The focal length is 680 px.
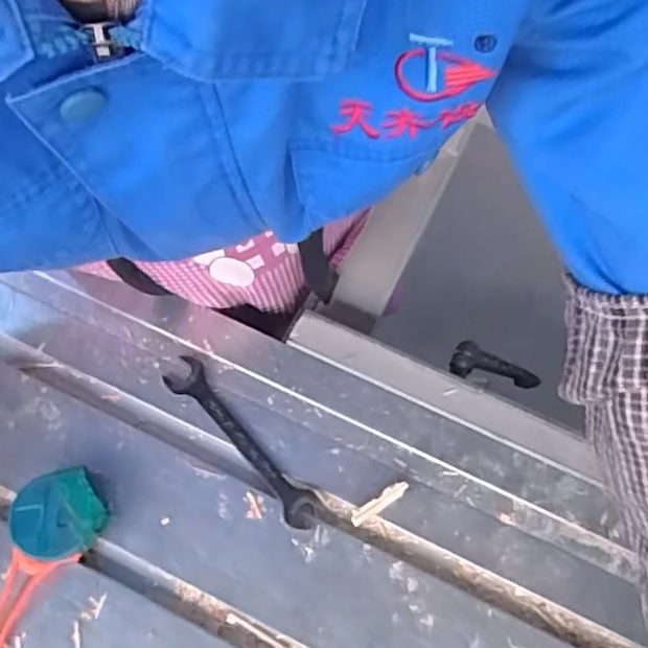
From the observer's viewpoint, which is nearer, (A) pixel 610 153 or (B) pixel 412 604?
(A) pixel 610 153

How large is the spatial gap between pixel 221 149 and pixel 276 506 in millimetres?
347

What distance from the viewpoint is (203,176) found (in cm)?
27.3

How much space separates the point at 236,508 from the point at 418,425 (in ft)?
0.530

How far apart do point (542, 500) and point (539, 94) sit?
382 mm

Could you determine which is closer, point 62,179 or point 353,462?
point 62,179

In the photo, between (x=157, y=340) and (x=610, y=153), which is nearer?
(x=610, y=153)

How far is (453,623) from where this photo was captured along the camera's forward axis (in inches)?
20.03

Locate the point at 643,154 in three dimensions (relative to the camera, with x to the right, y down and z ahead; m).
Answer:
(0.112, -0.060, 0.240)

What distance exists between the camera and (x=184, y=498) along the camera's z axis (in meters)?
0.541

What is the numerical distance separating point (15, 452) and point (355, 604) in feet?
0.970

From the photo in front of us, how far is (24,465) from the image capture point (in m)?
0.544

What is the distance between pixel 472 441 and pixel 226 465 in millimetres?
202

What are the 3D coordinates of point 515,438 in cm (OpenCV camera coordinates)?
(15.9, 9.5, 56.5)

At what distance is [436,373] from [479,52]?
384 millimetres

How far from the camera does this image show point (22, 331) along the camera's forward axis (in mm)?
595

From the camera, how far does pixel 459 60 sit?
0.230 metres

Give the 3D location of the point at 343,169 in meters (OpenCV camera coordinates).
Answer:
(0.008, -0.065, 0.286)

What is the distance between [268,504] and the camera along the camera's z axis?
53.7 centimetres

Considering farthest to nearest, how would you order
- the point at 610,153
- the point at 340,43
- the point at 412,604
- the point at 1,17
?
1. the point at 412,604
2. the point at 610,153
3. the point at 340,43
4. the point at 1,17

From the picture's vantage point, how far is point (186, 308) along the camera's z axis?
1.999ft

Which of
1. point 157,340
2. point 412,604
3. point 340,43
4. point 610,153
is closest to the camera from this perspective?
point 340,43

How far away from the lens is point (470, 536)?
21.03 inches
